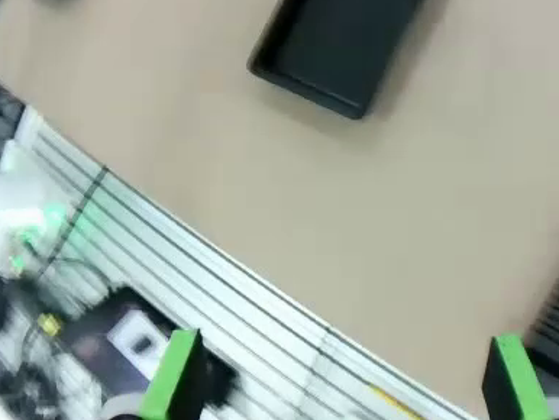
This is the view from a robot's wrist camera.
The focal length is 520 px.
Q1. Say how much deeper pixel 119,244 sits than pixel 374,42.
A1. 12.7 inches

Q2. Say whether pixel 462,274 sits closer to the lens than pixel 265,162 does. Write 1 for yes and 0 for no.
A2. 1

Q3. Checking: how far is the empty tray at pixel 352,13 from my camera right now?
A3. 19.4 inches

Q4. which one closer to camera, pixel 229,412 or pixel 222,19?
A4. Pixel 222,19

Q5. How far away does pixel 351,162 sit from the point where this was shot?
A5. 19.3 inches

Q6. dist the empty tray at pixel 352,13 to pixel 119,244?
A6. 20.4 inches

